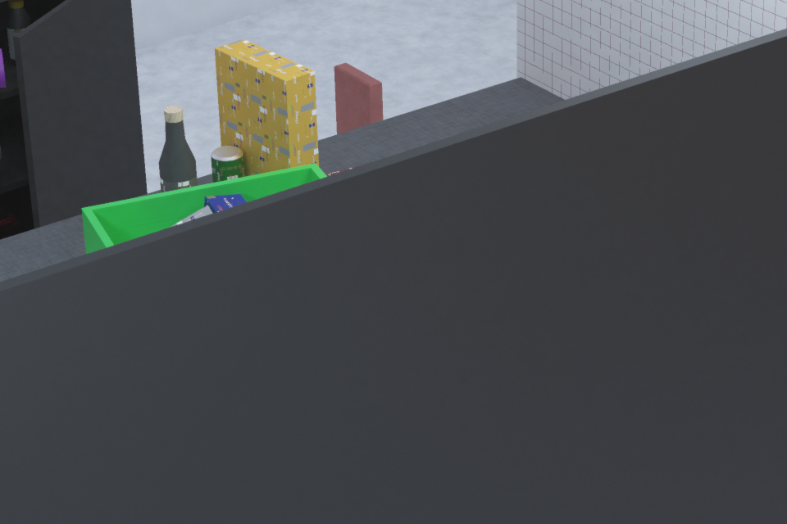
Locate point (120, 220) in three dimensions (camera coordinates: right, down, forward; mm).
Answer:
(-420, -64, 3552)

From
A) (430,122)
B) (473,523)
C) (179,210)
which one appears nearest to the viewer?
(473,523)

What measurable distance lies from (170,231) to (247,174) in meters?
1.131

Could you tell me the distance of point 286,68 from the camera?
145.25 inches

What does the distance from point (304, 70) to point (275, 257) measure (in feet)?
3.086

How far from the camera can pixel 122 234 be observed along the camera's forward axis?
3564mm

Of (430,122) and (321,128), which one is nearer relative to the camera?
(430,122)

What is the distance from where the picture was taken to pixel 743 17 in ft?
12.395

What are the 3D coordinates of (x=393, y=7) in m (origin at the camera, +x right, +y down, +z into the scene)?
(0.001, -0.783, 7.118)

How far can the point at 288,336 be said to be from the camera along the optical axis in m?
2.846

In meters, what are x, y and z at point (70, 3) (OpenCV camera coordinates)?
(-0.623, -0.498, 4.458)

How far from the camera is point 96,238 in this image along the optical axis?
136.68 inches

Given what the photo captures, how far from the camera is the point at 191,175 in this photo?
3.734 meters

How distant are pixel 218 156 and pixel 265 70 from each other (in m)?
0.177

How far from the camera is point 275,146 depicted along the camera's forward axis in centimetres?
373.0

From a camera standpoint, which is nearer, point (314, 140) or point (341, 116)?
point (314, 140)

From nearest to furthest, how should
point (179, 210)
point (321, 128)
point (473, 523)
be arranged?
point (473, 523)
point (179, 210)
point (321, 128)

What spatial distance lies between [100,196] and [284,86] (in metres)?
1.134

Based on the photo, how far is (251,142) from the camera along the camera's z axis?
3.780 metres

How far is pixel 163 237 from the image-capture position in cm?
267.9

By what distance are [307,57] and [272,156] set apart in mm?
3072

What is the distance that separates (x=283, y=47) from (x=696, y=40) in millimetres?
3089

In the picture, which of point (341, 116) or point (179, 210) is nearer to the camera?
point (179, 210)
